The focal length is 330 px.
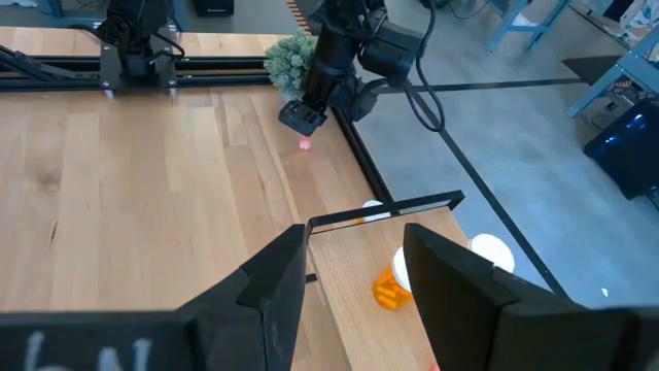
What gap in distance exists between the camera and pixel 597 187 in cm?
215.2

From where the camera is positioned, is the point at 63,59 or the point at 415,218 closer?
the point at 415,218

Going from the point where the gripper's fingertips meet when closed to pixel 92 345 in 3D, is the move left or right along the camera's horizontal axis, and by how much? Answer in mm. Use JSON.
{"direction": "left", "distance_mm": 35}

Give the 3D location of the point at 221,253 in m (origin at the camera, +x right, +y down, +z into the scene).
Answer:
(-0.154, 0.099, 0.474)

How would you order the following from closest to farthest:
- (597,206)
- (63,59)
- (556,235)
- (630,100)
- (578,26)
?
(63,59) < (556,235) < (597,206) < (630,100) < (578,26)

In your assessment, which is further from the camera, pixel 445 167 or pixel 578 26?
pixel 578 26

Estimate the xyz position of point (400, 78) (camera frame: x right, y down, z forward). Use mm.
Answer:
(98, -144, 453)

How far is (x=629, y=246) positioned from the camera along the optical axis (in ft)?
6.123

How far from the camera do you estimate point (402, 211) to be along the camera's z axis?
39.7 centimetres

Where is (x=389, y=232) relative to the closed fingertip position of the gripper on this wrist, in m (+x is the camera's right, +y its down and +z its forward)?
(0.060, 0.038, 0.278)

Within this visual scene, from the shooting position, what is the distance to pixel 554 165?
217.5 cm

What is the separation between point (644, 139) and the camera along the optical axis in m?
2.129

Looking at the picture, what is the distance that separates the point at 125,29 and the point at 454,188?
5.455 ft

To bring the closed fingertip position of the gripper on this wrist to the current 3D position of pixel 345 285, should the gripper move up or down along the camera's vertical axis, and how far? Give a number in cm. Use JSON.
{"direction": "down", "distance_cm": 8.6}

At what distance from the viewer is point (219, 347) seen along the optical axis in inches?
1.55

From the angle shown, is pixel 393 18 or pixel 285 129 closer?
pixel 285 129

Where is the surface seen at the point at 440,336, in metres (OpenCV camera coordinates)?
(0.029, 0.040, 0.085)

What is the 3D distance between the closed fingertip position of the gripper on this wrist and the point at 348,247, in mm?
258

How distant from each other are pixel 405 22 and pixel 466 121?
4.190ft

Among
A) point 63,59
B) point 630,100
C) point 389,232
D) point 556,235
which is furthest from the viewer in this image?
point 630,100

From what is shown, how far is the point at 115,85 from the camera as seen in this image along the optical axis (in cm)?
58.2

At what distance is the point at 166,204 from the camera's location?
498 millimetres

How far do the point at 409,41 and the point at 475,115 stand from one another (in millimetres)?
2102

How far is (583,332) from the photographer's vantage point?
4.3 centimetres

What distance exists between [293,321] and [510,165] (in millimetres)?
2288

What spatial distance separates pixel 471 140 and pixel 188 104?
1.906 m

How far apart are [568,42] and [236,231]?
4.525 meters
